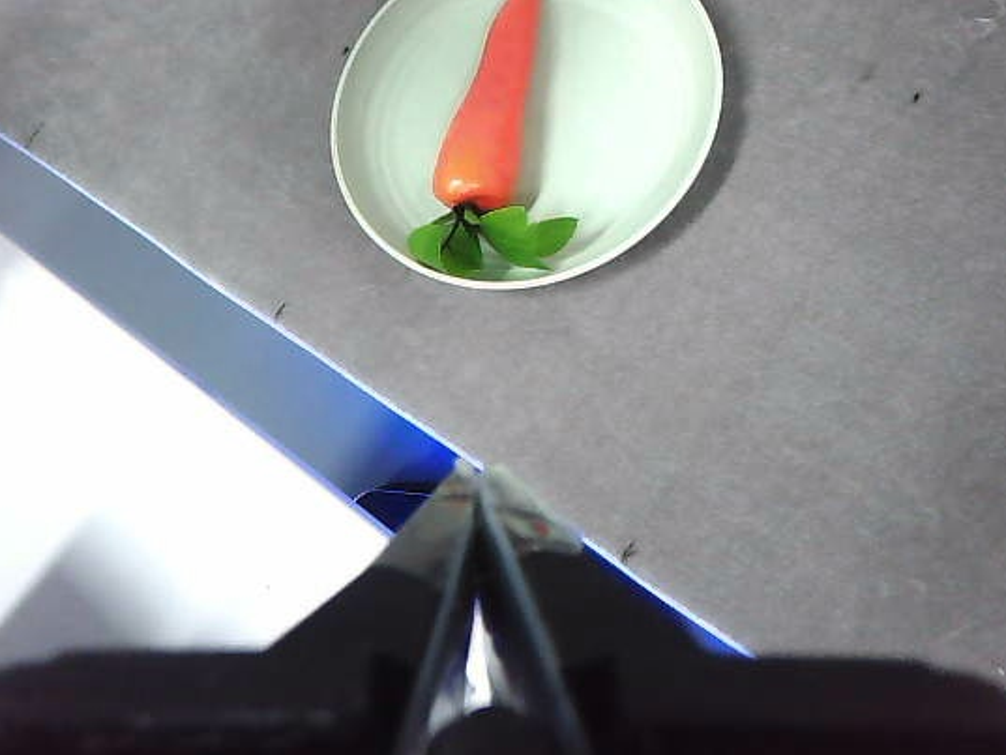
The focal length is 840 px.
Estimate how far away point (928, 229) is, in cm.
37.4
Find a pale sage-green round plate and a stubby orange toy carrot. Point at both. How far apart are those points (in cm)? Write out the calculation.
Pale sage-green round plate: at (624, 102), depth ≈ 43.1 cm
Stubby orange toy carrot: at (474, 178), depth ≈ 40.3 cm
Difference in the image plane ≈ 8.8 cm
Depth difference = 43.1 - 40.3 = 2.8 cm
Distance = √(difference in the image plane² + depth difference²) = √(8.8² + 2.8²) = 9.2 cm
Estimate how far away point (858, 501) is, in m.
0.352
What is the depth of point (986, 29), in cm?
39.2
